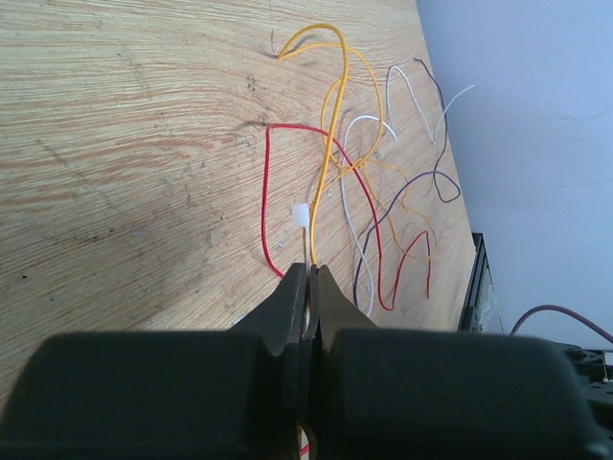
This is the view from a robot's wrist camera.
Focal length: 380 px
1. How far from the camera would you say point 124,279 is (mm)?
It's 134 mm away.
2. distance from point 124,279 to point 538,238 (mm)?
It's about 726 mm.
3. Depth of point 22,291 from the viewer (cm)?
Depth: 10.8 cm.
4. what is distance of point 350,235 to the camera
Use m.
Maybe 0.281 m.
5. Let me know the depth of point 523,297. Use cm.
It's roughly 73.9 cm from the lens.
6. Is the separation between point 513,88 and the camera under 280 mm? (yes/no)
no
